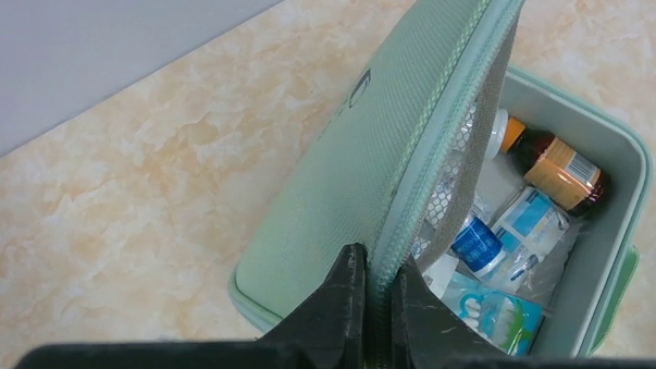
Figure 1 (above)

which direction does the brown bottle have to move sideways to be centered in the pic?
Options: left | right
left
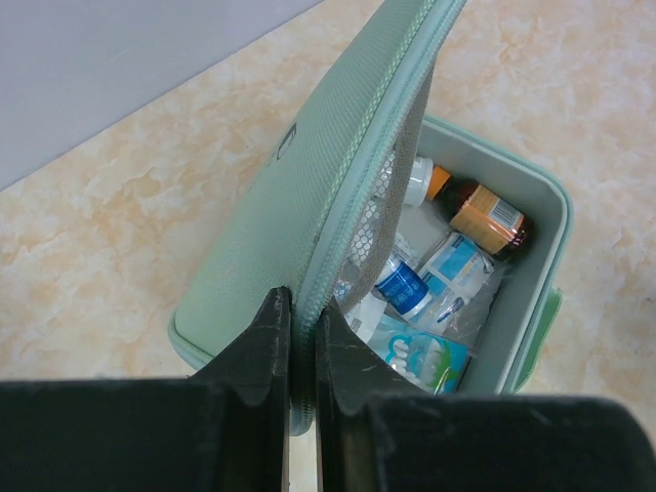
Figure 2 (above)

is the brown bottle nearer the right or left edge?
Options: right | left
right
